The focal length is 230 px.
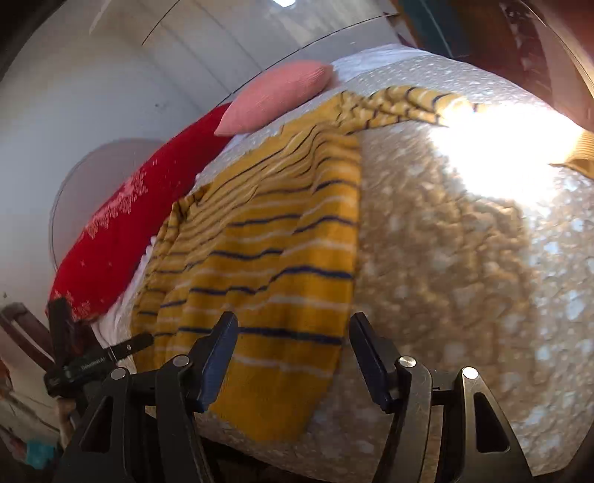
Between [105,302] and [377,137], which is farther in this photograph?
[105,302]

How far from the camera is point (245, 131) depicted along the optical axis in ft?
2.09

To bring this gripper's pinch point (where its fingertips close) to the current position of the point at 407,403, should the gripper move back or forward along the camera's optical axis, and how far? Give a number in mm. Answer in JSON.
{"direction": "back", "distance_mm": 78}

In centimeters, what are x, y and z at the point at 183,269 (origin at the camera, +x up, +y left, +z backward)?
(-1.9, 16.2, -31.1)

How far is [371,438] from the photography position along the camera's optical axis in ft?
0.30

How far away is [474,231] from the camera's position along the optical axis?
120 millimetres

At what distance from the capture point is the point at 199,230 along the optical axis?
353 mm

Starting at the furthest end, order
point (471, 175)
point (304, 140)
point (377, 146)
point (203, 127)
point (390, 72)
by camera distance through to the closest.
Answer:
point (203, 127), point (390, 72), point (304, 140), point (377, 146), point (471, 175)

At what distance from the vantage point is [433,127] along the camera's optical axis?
0.649 ft

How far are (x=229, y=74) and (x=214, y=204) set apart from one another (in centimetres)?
213.5

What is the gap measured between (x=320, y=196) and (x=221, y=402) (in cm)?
19.3

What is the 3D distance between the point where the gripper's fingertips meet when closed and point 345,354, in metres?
0.04

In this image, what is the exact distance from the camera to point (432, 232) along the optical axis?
140 millimetres

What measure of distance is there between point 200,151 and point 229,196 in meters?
0.58

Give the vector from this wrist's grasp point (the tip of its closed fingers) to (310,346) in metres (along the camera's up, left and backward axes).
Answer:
(-0.020, -0.010, -0.007)

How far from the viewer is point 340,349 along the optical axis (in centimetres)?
13.3

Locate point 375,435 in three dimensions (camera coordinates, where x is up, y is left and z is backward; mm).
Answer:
(-100, -46, -92)

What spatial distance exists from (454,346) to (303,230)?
14.2 centimetres

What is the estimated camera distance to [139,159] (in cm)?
137.2

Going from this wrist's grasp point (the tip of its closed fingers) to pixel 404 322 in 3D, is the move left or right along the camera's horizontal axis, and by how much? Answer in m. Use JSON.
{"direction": "right", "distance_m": 0.066}

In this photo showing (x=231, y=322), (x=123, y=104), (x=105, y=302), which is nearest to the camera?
(x=231, y=322)

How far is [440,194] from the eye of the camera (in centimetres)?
15.2

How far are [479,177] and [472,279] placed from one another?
9.8 centimetres

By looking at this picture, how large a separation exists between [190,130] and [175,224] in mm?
574

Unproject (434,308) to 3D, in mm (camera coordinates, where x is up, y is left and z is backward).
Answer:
(-31, -84, -114)

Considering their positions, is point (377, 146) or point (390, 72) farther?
point (390, 72)

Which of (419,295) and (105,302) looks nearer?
(419,295)
